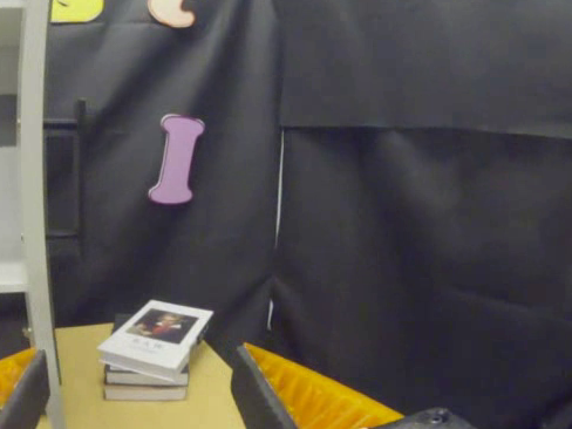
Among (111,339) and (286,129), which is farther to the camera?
(286,129)

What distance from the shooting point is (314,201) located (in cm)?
121.3

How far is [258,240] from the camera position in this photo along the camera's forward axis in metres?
1.304

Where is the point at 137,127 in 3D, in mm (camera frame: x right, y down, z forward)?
(-416, -291, 987)

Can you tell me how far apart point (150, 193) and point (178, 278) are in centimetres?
33.5

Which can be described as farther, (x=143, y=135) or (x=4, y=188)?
(x=143, y=135)

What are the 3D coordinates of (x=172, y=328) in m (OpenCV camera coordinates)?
(-0.237, 0.294, 0.773)

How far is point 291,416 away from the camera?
0.329ft

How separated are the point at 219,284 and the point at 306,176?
0.505m

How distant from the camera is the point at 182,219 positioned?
1.130m

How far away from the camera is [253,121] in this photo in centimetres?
119.7

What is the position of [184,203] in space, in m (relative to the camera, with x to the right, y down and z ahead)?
(-0.313, -0.039, 1.122)

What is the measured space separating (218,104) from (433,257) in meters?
0.816

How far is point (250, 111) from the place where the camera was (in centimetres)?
118.3

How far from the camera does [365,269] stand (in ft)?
3.561

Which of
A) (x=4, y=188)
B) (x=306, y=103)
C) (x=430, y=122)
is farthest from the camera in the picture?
(x=306, y=103)

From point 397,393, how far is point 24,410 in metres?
1.134

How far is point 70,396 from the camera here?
59.3cm

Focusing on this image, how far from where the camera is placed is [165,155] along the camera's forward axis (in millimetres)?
1054

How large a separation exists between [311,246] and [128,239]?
59.1 centimetres

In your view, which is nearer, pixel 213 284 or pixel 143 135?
pixel 143 135

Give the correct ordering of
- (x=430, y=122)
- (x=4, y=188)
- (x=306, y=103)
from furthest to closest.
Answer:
(x=306, y=103) > (x=430, y=122) > (x=4, y=188)

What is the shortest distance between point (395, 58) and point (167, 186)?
79.8 cm
